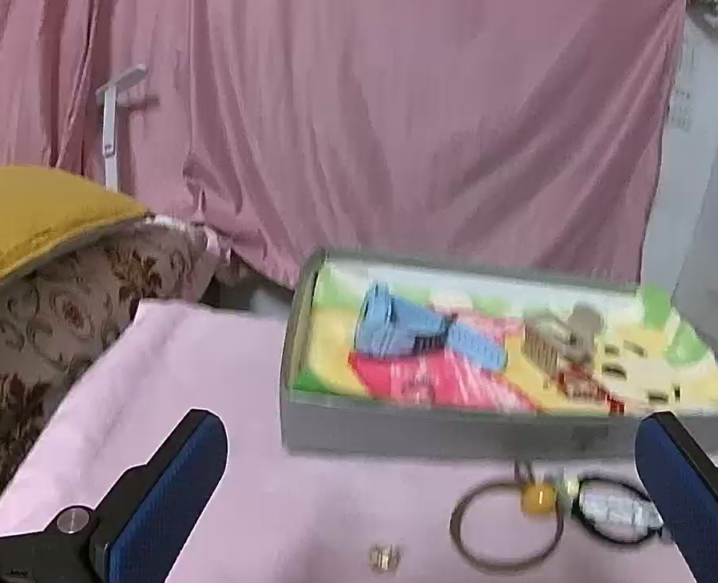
Question: Depth order question: does the grey tray at column 520, row 431 come after the pink curtain at column 312, row 40 going away from the camera? Yes or no?
Answer: No

Question: Let me know the depth of the blue watch at column 408, row 331. Measure in metres. Digits only.
Answer: 0.320

Question: How far from the camera would you say the yellow bead at column 539, row 498 is, in metres? Digits only.
Answer: 0.211

Question: Compared with the spot at column 371, row 158, is the grey hair clip at column 560, row 339 farther from the camera? Yes or no?
Answer: No

